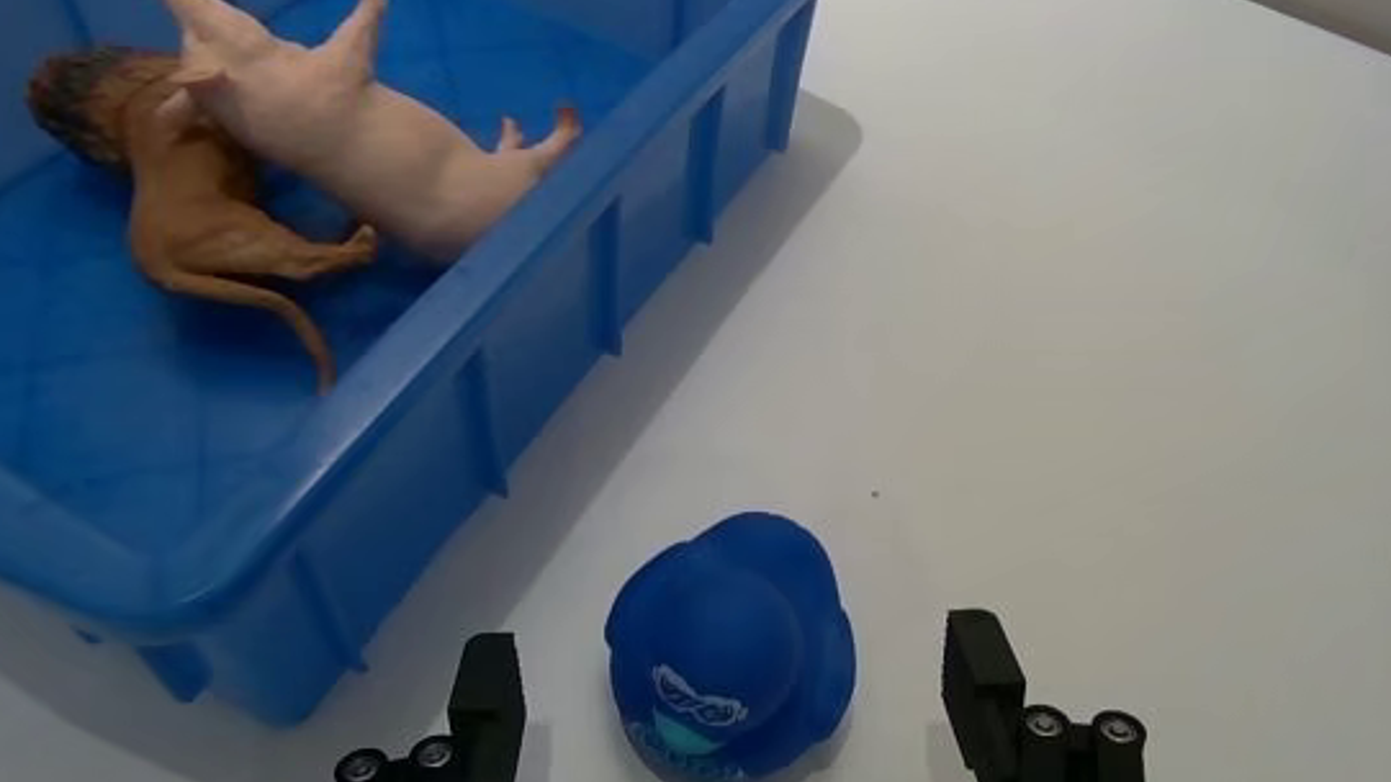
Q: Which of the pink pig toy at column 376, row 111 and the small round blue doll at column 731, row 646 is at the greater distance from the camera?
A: The pink pig toy
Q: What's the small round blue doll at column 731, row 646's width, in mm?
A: 47 millimetres
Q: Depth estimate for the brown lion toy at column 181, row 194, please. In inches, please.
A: 8.7 inches
